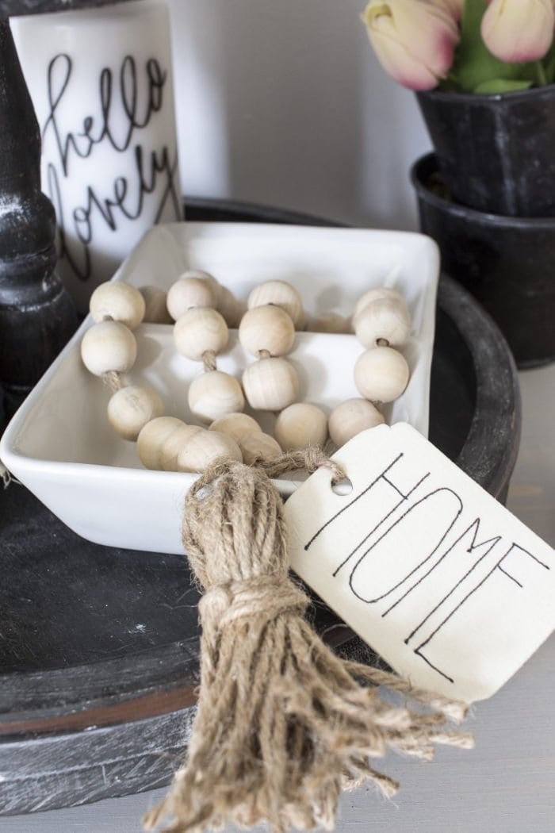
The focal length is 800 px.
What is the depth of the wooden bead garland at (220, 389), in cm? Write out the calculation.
Edges: (85, 369), (410, 369)
True span ≈ 14.8 cm
Apparent span = 410 - 85 = 325 px
Distance = focal length × true span / apparent span = 800 × 14.8 / 325 = 36.4 cm
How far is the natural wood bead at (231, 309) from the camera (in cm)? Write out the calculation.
Edges: (219, 289), (240, 322)
True span ≈ 2.1 cm
Apparent span = √((240 - 219)² + (322 - 289)²) = 39 px
Distance = focal length × true span / apparent span = 800 × 2.1 / 39 = 43.1 cm
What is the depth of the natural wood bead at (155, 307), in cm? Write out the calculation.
Edges: (155, 287), (155, 324)
True span ≈ 2.0 cm
Apparent span = 324 - 287 = 37 px
Distance = focal length × true span / apparent span = 800 × 2.0 / 37 = 43.2 cm
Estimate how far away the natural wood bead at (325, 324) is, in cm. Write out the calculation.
Edges: (305, 322), (351, 324)
True span ≈ 2.5 cm
Apparent span = √((351 - 305)² + (324 - 322)²) = 46 px
Distance = focal length × true span / apparent span = 800 × 2.5 / 46 = 43.5 cm
